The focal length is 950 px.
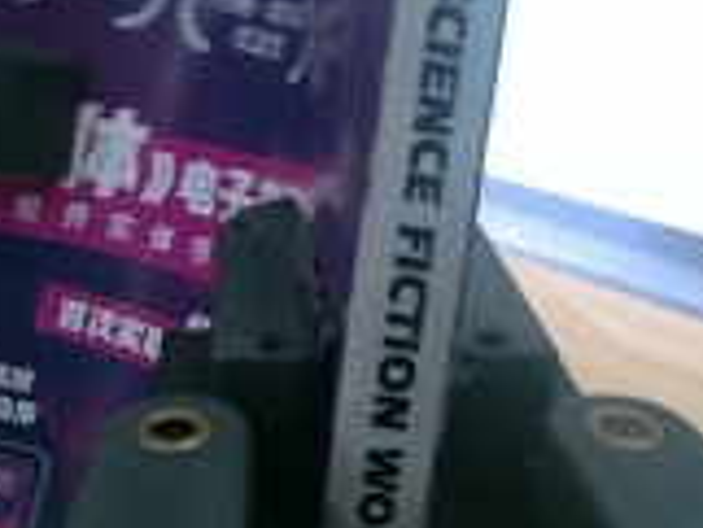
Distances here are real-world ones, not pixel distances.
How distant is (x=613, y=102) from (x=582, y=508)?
1.876 m

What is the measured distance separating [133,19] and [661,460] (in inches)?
5.14

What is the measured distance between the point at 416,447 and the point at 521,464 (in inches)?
0.43

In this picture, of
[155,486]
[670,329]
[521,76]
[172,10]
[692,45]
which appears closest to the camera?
[155,486]

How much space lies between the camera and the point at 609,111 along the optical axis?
1861 millimetres

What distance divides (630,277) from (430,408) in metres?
1.850

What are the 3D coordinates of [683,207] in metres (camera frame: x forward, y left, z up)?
(1.843, -0.616, 0.109)

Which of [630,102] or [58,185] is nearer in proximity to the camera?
[58,185]

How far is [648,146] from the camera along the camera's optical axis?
1.839 m

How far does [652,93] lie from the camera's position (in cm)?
179.5

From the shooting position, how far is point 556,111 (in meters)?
1.930

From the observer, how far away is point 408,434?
7.1 cm

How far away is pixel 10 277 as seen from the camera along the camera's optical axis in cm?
17.1

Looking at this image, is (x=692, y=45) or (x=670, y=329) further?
(x=692, y=45)

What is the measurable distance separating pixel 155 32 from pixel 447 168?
11.9cm

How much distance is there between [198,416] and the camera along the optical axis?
0.072 meters

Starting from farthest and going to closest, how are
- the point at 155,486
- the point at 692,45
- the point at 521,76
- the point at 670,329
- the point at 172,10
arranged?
the point at 521,76 → the point at 692,45 → the point at 670,329 → the point at 172,10 → the point at 155,486

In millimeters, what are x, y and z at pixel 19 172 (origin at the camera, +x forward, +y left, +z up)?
(165, 60, 16)

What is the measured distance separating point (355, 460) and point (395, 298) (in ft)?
0.042

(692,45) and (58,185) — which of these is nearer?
(58,185)

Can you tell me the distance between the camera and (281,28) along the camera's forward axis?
6.91 inches

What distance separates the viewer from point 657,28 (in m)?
1.744

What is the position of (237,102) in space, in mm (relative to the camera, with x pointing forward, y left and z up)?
(176, 22, 30)
